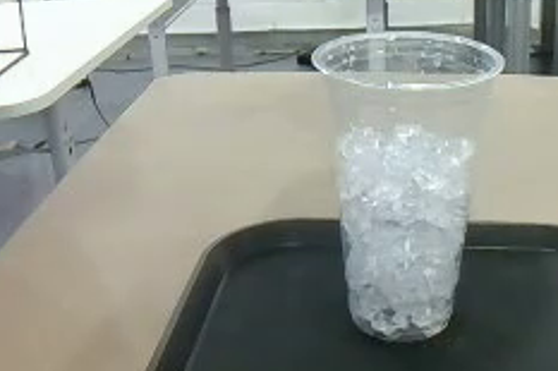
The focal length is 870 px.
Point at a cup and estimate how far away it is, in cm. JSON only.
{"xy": [408, 92], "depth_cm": 37.3}
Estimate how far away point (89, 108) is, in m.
2.97
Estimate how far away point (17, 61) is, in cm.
101.0
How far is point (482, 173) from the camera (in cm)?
65.2
